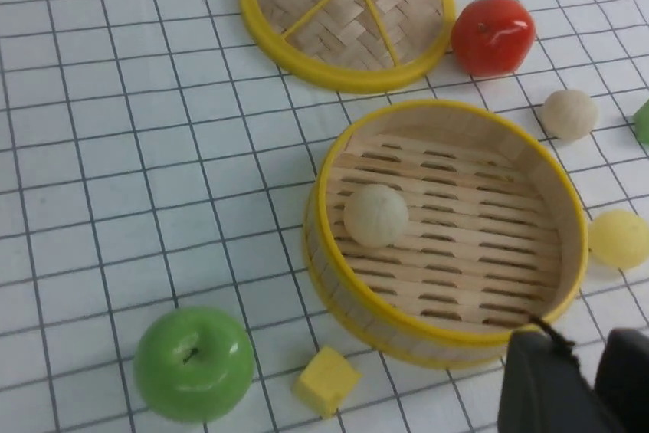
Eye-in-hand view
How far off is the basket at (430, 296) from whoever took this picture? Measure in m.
0.552 m

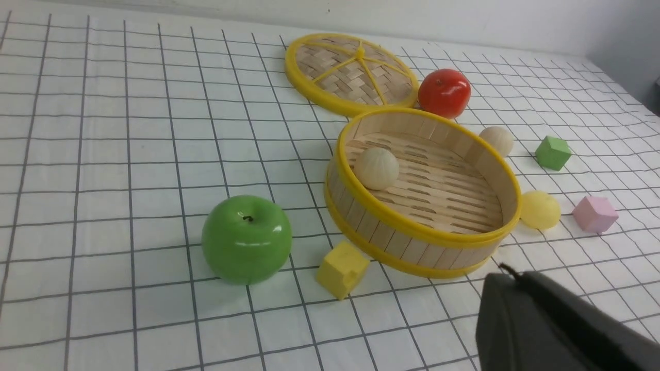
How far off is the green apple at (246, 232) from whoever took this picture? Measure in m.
0.398 m

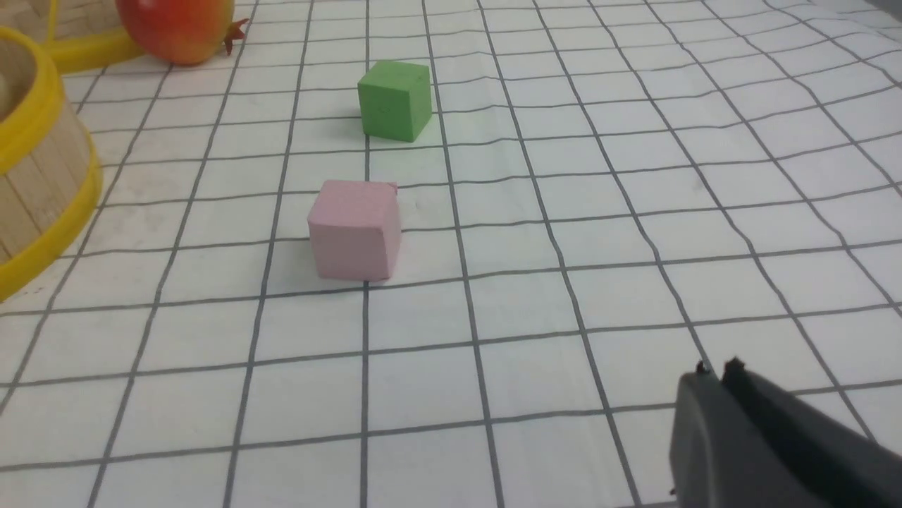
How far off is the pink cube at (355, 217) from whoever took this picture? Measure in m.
0.286 m

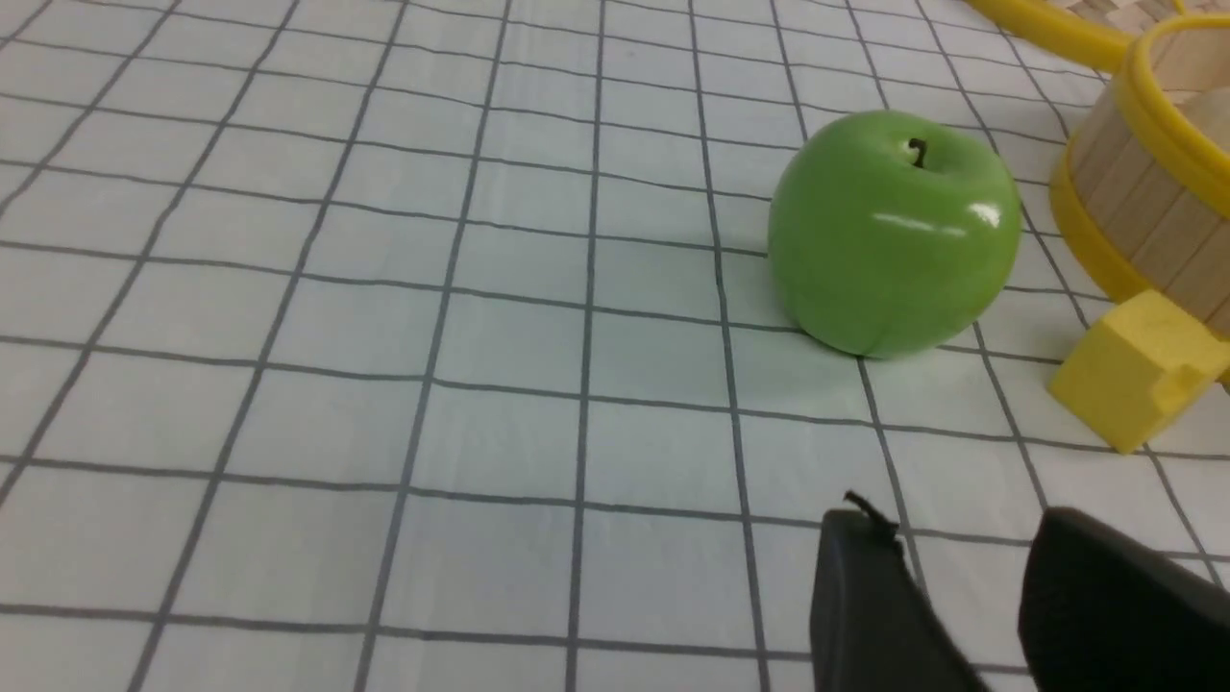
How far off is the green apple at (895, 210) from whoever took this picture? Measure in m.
0.260 m

